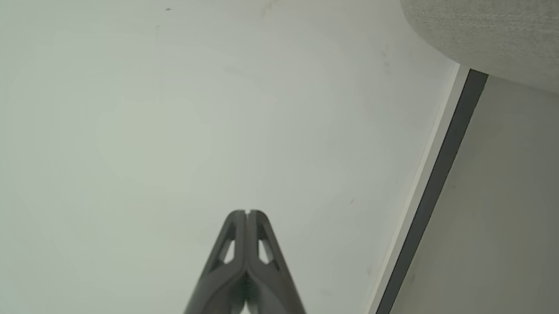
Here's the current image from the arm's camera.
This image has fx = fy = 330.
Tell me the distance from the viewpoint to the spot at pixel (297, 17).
Its depth is about 58.4 centimetres.
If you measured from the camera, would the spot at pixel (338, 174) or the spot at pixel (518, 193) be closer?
The spot at pixel (518, 193) is nearer.
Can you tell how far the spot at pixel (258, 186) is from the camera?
Roughly 69.2 centimetres.
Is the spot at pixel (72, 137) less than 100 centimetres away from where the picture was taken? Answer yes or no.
yes
